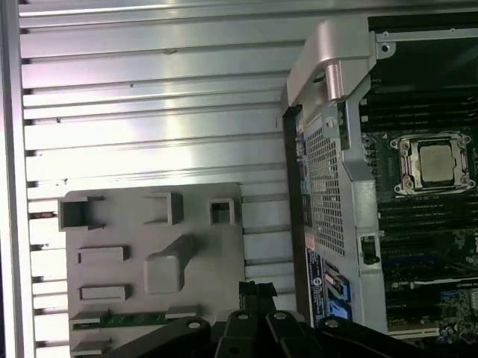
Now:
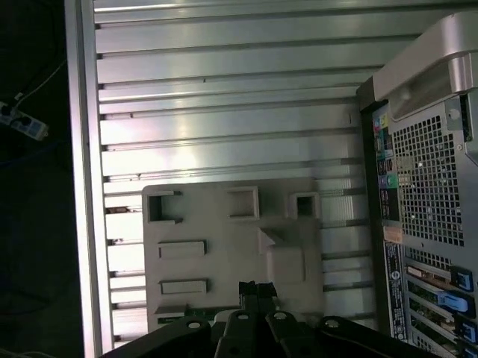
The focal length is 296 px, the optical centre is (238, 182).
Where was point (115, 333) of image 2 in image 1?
[37, 338]
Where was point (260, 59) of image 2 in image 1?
[186, 64]
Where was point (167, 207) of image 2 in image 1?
[91, 213]
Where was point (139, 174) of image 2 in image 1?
[65, 180]
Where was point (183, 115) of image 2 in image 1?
[111, 121]
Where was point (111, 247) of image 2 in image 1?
[35, 252]
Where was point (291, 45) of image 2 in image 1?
[218, 49]
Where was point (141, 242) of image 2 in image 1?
[64, 248]
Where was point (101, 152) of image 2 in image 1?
[26, 157]
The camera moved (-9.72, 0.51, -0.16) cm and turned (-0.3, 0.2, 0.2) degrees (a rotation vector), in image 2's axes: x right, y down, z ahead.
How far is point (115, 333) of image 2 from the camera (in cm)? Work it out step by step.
Match in image 1: (37, 338)
Lens distortion: small
Without the rotation = (37, 338) rotated by (0.3, -0.2, -0.2) degrees = (37, 337)
Shift in x = 37 - 115 = -78 px
Pixels from centre = 37 - 238 = -201 px
Depth = (focal length × move right - pixels from centre × move ahead) / shift = (296 × (-9.72) - (-201) × (-0.16)) / (-78) = (-2877.12 - 32.16) / (-78) = -2909.28 / (-78) = 37.3 cm
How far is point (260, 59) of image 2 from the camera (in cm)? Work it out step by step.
Match in image 1: (186, 64)
Lens distortion: small
Without the rotation = (186, 64) rotated by (0.3, -0.2, -0.2) degrees = (184, 62)
Shift in x = 184 - 260 = -76 px
Pixels from centre = 184 - 238 = -54 px
Depth = (focal length × move right - pixels from centre × move ahead) / shift = (296 × (-9.72) - (-54) × (-0.16)) / (-76) = (-2877.12 - 8.64) / (-76) = -2885.76 / (-76) = 38.0 cm
